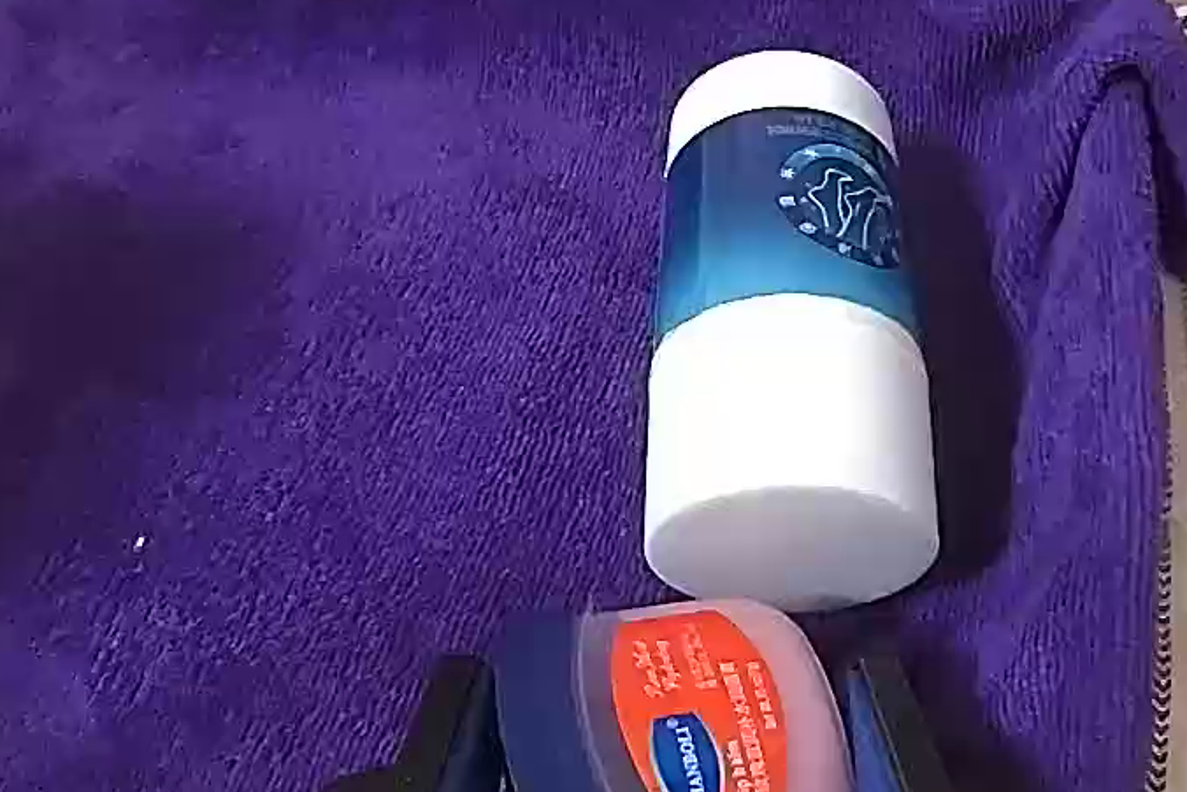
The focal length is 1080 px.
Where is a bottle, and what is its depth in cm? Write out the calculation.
Position in the image: (787, 380)
Endpoints: (659, 331), (915, 331)
Size in pixels = 915 - 659 = 256 px
True size ≈ 3.2 cm
Depth = focal length × true size / size in pixels = 1080 × 3.2 / 256 = 13.5 cm
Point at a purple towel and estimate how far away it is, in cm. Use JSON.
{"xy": [251, 380], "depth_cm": 17.1}
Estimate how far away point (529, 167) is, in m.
0.190
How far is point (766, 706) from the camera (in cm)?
10.8
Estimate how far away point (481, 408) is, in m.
0.164
